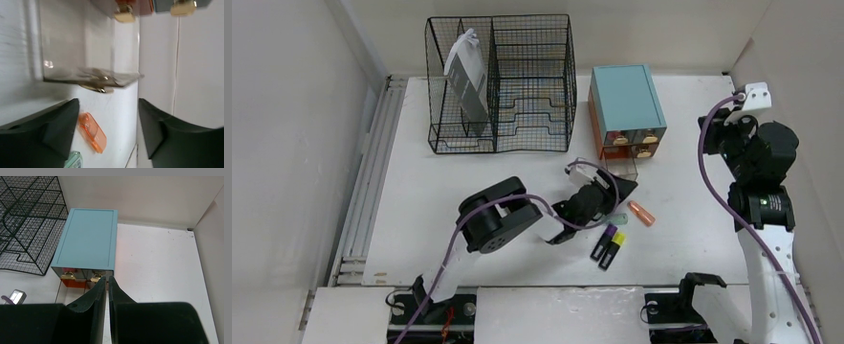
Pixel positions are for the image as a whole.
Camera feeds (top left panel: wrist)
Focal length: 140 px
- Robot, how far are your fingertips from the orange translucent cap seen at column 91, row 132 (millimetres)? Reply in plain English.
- About 56 mm straight-line.
